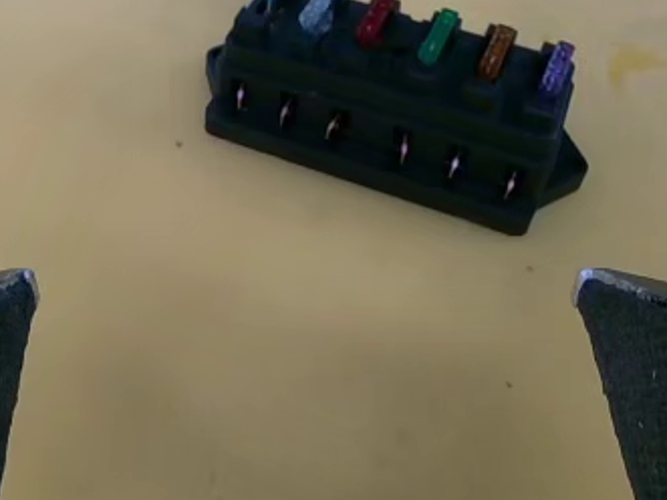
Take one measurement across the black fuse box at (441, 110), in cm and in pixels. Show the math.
True size ~ 10.6 cm
Edges: (226, 38), (583, 158)
Apparent size = sqrt((583 - 226)**2 + (158 - 38)**2) = 377 px
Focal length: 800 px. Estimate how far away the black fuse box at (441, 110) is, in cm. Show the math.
Distance from the camera = focal length * true size / apparent size = 800 * 10.6 / 377 = 22.5 cm
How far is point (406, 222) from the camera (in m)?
0.217
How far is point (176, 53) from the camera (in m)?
0.254
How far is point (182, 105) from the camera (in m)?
0.240
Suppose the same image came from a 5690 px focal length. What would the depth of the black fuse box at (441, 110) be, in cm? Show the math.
Distance from the camera = focal length * true size / apparent size = 5690 * 10.6 / 377 = 160.0 cm
